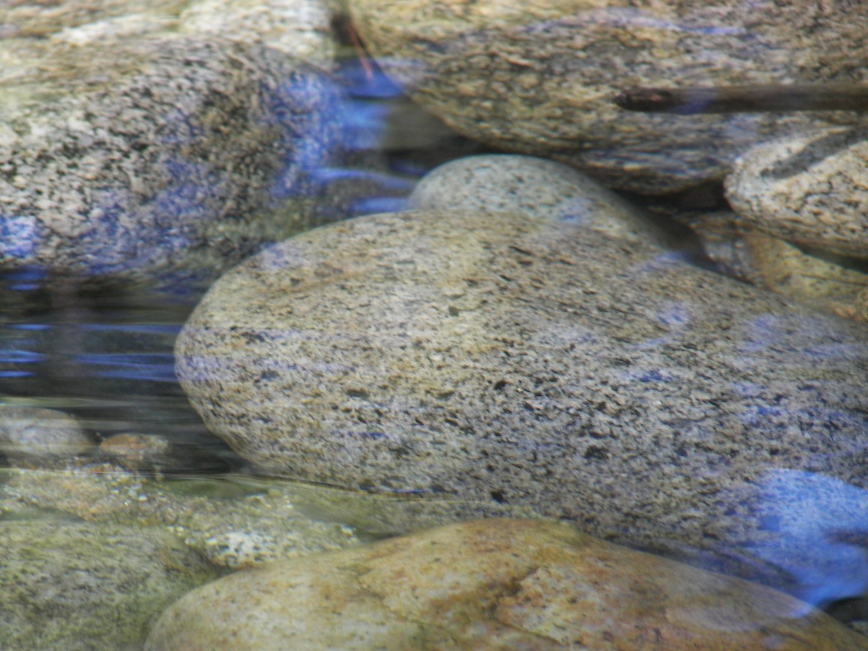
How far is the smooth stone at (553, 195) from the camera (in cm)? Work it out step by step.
Endpoints: (410, 194), (664, 237)
Actual size ≈ 14.4 cm
Apparent size = √((664 − 410)² + (237 − 194)²) = 258 px
Focal length ≈ 11300 px
Depth = focal length × actual size ÷ apparent size = 11300 × 14.4 ÷ 258 = 630.7 cm
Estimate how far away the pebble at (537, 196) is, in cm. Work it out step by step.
Endpoints: (409, 197), (668, 241)
Actual size ≈ 14.6 cm
Apparent size = √((668 − 409)² + (241 − 197)²) = 263 px
Depth = focal length × actual size ÷ apparent size = 11300 × 14.6 ÷ 263 = 627.3 cm
